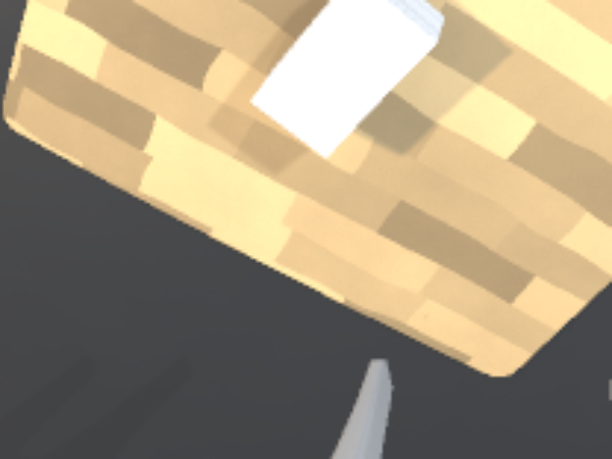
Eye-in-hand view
How distant is pixel (139, 254) from the block at (348, 57)? Answer: 16cm
If you measured from the camera, would pixel (86, 42) or the block at (348, 57) be closer? Answer: the block at (348, 57)
How far off is pixel (139, 254) from whoever took this picture? Answer: 34cm
Between pixel (207, 422) and pixel (57, 30), which is further from where the shot was taken? Answer: pixel (207, 422)
